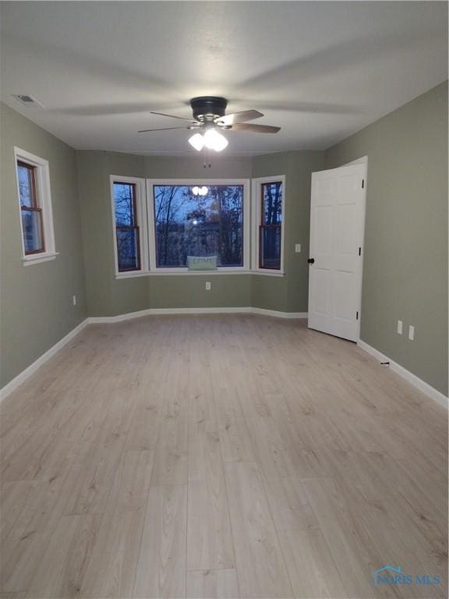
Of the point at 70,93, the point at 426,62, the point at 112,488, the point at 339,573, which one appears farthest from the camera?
the point at 70,93

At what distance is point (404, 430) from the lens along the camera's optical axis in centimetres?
291

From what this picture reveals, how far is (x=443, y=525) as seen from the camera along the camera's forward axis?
1.97 m

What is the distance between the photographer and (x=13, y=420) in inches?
122

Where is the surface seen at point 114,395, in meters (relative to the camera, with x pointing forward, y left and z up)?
(3.59, 0.98, -0.86)

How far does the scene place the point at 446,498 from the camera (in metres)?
2.15

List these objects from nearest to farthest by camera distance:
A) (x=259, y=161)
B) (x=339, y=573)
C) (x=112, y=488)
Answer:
(x=339, y=573), (x=112, y=488), (x=259, y=161)

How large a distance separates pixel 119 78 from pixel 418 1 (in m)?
2.04

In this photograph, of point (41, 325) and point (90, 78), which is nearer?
point (90, 78)

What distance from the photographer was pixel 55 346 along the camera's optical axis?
15.7 ft

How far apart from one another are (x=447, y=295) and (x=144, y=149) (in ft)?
14.5

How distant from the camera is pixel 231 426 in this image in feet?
9.86

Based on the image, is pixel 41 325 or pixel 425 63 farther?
pixel 41 325

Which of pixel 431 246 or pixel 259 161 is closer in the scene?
pixel 431 246

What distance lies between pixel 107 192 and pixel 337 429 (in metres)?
4.68

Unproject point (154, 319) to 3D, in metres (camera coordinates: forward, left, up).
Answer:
(6.41, 1.12, -0.32)

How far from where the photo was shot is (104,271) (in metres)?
6.07

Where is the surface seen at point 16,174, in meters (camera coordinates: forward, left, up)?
(3.81, 1.98, 1.19)

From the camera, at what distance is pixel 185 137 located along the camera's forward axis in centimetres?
496

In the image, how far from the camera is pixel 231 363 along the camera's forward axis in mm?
4410

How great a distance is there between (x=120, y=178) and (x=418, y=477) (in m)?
5.44

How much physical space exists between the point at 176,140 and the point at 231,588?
4764 millimetres

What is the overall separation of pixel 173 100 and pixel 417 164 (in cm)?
228
